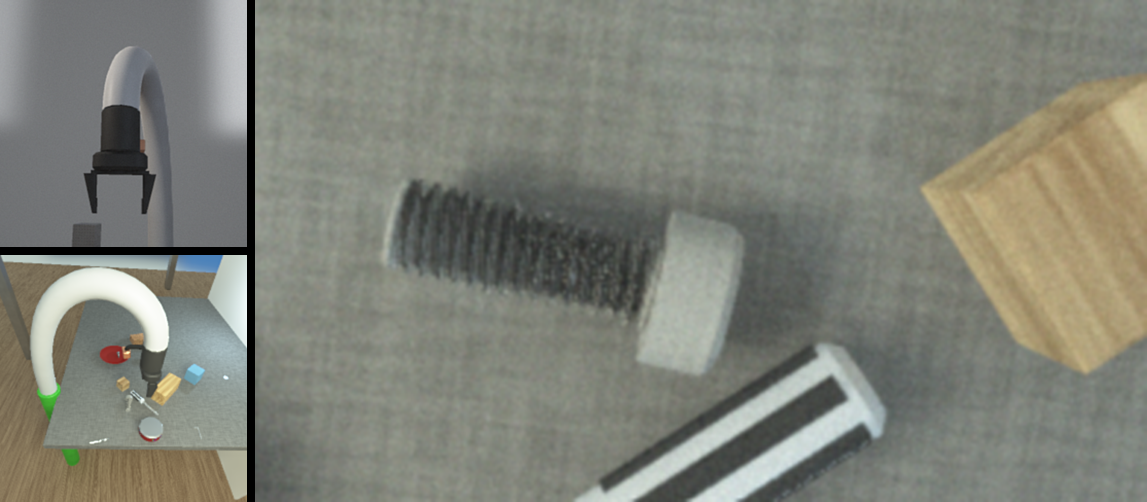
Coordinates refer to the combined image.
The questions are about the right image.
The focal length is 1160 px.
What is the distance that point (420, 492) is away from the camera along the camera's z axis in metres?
0.25

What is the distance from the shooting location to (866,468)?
0.26 meters

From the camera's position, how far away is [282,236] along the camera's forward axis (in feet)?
0.80

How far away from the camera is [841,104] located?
0.818 feet

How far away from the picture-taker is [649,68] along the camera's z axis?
24.6cm

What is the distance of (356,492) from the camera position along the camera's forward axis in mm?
248

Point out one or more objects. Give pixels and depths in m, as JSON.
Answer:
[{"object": "bolt", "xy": [535, 259], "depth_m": 0.223}, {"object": "cube", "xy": [1098, 218], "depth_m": 0.214}]

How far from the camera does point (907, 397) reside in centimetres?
25.5
